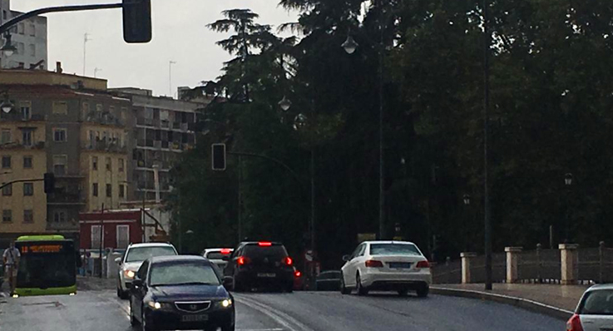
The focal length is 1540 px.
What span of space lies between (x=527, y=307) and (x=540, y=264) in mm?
12999

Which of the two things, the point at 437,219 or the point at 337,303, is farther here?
the point at 437,219

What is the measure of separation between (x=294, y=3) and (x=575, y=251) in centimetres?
3468

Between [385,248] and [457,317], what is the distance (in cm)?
860

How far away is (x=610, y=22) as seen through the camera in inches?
2446

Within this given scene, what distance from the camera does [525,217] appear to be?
64.4 meters

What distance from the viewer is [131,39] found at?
2704cm

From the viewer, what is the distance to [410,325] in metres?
31.8

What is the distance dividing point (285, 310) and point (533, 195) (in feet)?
98.9

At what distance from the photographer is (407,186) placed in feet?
233

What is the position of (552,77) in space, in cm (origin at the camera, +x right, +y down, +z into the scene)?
(1021, -364, 6418)

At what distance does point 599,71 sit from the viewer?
60.9m

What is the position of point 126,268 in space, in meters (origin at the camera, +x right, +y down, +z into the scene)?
(-4.96, 2.84, 42.35)

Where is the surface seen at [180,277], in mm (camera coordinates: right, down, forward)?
(-2457, 2176, 29844)

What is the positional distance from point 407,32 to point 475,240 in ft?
33.5

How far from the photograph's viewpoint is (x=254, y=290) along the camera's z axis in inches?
1954

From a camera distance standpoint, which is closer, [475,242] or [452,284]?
[452,284]

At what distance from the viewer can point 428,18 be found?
6993cm

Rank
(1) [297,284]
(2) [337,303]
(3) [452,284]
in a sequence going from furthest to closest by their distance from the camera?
(1) [297,284]
(3) [452,284]
(2) [337,303]

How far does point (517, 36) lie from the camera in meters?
67.9

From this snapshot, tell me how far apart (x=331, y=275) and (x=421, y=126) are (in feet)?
27.2

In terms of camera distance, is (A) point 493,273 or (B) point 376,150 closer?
(A) point 493,273

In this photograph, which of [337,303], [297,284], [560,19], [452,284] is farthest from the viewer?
[297,284]
